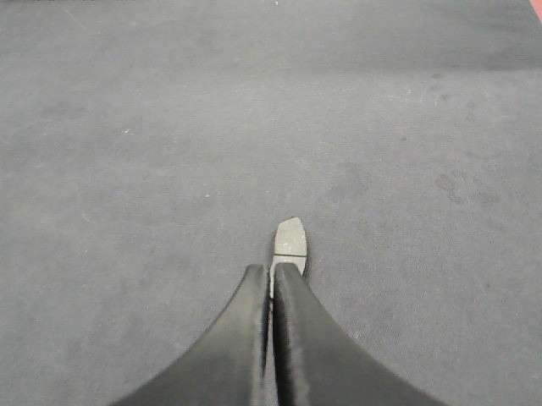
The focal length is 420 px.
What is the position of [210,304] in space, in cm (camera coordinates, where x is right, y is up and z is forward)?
(-5.8, -11.1, 40.2)

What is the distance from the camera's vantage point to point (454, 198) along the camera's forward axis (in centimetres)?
46.2

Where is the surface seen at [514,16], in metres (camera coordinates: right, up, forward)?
(0.411, 0.293, 0.714)

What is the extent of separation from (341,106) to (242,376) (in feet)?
1.816

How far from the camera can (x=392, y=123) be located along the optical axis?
1.826 feet

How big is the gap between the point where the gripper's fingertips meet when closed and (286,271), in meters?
0.009

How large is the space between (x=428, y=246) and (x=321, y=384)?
392 mm

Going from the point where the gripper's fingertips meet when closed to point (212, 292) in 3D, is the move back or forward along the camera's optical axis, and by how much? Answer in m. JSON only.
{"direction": "forward", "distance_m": 0.290}

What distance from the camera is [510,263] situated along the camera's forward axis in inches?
15.87

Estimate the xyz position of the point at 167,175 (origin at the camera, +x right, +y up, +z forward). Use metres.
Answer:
(-0.130, 0.017, 0.525)

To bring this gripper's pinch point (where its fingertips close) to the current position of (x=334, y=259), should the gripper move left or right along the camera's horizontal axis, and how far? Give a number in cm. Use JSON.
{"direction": "right", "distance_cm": 6.3}

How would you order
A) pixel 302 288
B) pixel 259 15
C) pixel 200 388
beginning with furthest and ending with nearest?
pixel 259 15 → pixel 302 288 → pixel 200 388

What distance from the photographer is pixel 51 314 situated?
41.0cm

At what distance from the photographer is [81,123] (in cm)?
61.4

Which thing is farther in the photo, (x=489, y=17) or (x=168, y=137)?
(x=489, y=17)

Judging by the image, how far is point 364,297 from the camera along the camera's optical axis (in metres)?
0.393

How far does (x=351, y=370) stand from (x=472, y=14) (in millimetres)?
815

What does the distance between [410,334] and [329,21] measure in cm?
58.3

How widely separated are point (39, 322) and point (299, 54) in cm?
52.8

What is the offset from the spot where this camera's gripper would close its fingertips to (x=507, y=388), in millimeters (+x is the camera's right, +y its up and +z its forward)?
(186, -128, 211)

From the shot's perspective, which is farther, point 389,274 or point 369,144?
point 369,144

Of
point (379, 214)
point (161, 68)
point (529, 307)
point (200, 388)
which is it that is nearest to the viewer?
point (200, 388)

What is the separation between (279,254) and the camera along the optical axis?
0.418m

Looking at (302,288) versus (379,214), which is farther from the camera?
(379,214)

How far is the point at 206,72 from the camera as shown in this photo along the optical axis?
680mm

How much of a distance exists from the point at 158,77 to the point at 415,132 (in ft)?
1.339

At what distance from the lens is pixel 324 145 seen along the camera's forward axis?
0.537 meters
